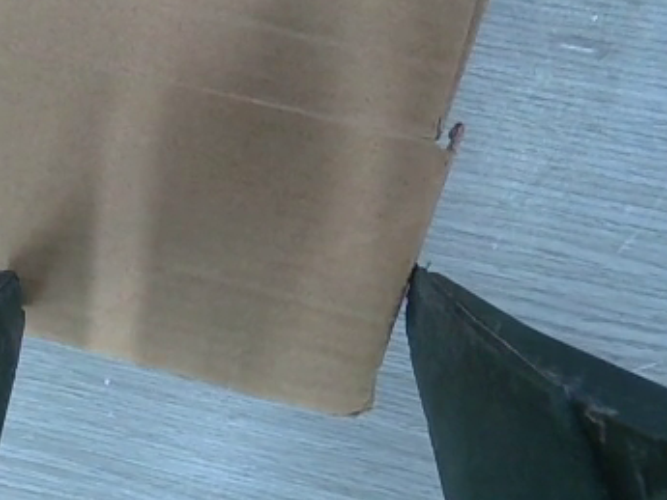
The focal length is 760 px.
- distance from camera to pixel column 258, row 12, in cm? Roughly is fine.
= 12
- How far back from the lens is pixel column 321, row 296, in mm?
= 144
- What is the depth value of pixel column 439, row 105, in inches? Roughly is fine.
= 5
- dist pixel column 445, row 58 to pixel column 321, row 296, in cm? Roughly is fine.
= 5
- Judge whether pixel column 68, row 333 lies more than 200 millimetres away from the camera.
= nope
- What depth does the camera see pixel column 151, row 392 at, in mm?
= 255
